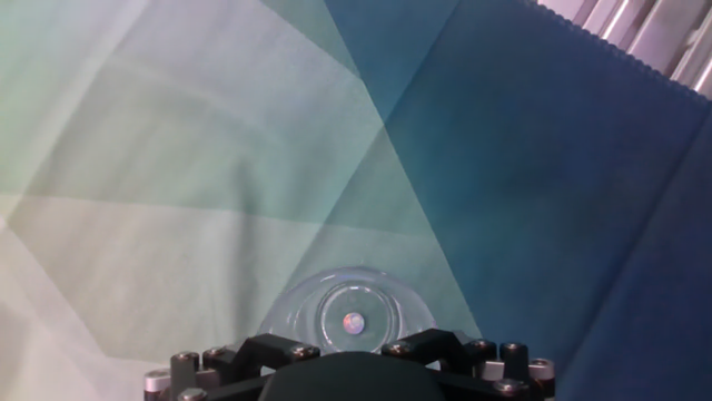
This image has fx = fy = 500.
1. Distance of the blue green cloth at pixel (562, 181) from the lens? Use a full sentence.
Seen from the camera, the blue green cloth at pixel (562, 181) lies at a depth of 0.378 meters.
